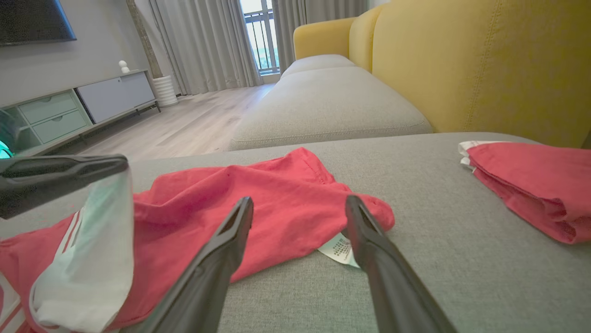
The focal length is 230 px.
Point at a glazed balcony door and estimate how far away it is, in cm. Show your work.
Location: (263, 36)
Edge pixels: (248, 38), (275, 34)
Span in the image = √((275 − 248)² + (38 − 34)²) = 27 px
Real span ≈ 40.3 cm
Distance = focal length × real span ÷ span in the image = 230 × 40.3 ÷ 27 = 343.3 cm
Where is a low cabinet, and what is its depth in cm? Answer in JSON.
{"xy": [115, 94], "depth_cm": 214.3}
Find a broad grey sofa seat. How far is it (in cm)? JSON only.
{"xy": [332, 107], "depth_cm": 63.5}
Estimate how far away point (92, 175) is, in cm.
15.6
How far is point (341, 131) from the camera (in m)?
0.56
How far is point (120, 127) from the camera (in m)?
2.39
